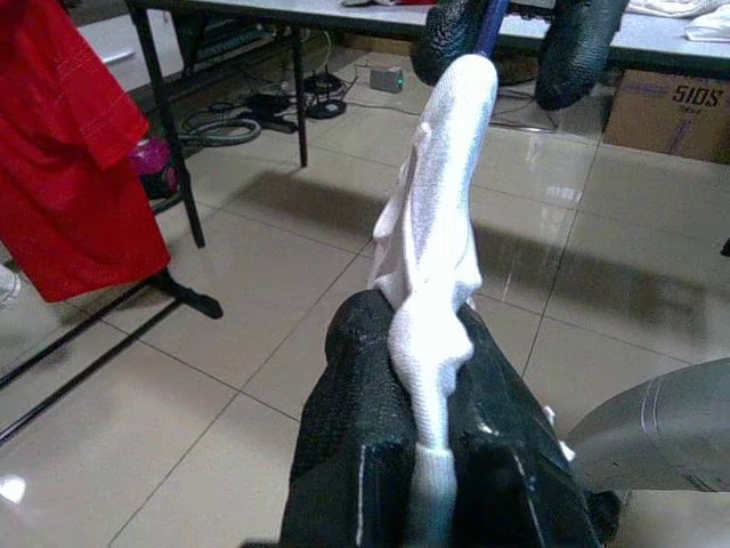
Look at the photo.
lens-to-spot at pixel (73, 474) distance: 87.6cm
estimated depth of the spot at pixel (73, 248): 95.1cm
foreground pick, the spot at pixel (499, 364) vs the spot at pixel (183, 359): the spot at pixel (499, 364)
distance camera to the spot at pixel (181, 309): 117.7cm
the spot at pixel (406, 399) depth from viewpoint: 6.2cm
